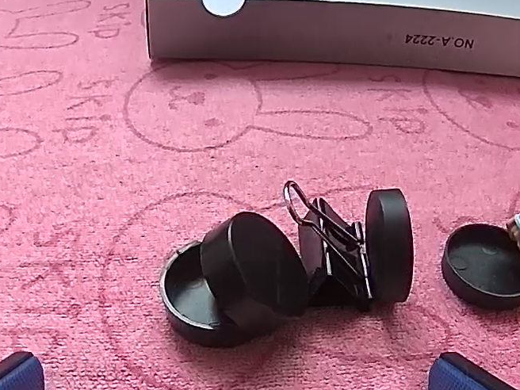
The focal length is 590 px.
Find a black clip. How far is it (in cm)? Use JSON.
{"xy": [335, 246], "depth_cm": 17.3}
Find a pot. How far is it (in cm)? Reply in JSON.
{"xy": [256, 265], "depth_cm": 15.4}
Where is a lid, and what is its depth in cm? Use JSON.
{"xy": [189, 305], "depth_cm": 16.9}
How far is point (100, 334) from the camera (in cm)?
16.7
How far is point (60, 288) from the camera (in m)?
0.179
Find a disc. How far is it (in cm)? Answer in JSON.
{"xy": [391, 234], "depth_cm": 15.7}
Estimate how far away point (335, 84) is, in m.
0.277
